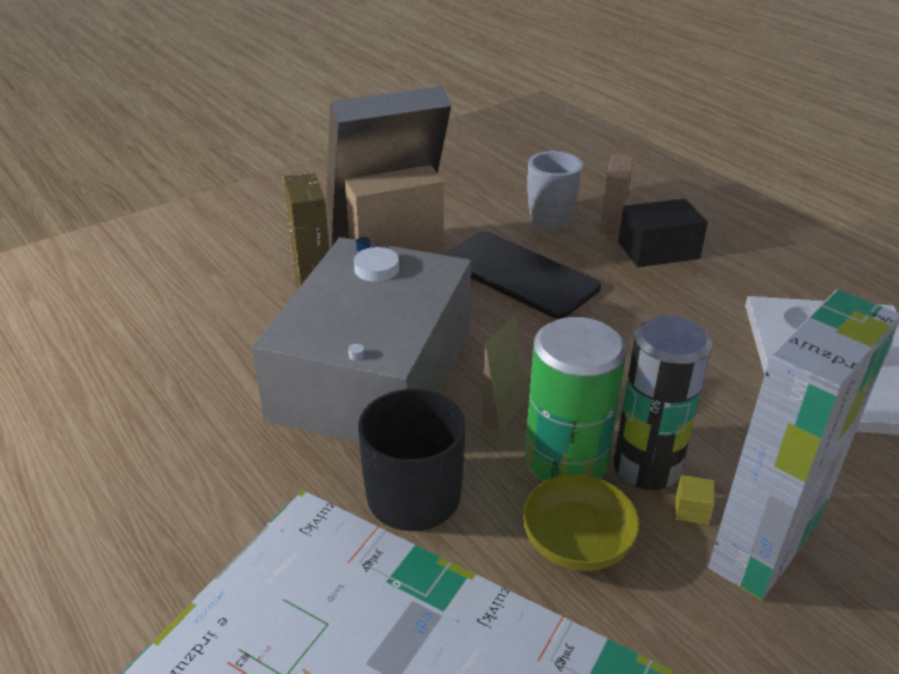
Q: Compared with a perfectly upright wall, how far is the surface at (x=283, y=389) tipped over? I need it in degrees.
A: 0°
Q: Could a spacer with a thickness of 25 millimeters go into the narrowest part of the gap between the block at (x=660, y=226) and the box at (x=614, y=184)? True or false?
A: false
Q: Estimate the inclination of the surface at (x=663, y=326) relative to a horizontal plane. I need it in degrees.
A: 0°
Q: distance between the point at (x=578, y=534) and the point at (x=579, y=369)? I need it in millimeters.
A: 124 millimeters
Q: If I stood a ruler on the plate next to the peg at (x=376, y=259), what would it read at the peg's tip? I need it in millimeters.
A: 11 millimeters
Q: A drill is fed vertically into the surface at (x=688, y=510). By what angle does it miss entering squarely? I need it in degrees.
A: 90°
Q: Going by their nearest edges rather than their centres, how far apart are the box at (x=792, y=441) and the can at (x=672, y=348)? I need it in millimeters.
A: 57 millimeters
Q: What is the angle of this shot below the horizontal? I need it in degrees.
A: 37°
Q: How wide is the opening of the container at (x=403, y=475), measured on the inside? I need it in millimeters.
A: 71 millimeters
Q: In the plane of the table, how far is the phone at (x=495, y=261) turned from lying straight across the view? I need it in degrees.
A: 41°
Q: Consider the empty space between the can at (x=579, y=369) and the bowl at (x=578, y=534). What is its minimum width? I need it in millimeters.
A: 4 millimeters
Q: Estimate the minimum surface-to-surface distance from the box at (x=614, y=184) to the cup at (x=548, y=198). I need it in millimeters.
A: 28 millimeters
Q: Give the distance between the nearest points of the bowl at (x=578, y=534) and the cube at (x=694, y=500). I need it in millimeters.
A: 37 millimeters
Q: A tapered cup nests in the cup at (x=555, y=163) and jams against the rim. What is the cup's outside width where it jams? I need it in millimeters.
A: 51 millimeters
